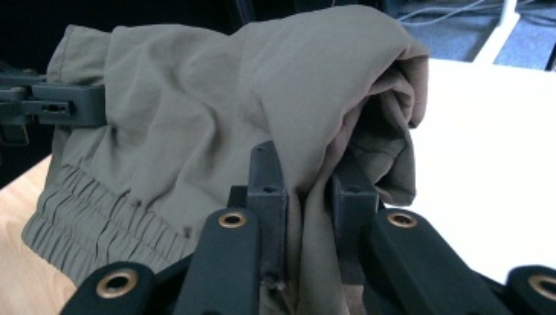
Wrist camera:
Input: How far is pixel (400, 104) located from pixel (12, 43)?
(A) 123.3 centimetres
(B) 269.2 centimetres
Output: A
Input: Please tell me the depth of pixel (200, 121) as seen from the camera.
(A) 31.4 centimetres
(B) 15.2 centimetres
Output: B
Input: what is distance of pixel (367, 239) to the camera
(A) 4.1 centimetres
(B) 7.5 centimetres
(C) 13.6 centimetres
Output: B
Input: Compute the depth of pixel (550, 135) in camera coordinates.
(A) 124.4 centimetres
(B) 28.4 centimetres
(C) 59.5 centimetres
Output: B
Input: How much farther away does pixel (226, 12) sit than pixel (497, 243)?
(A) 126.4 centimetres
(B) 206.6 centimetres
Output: A
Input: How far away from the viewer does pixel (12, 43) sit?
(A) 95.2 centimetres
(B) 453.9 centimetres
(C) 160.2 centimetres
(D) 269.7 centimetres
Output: A
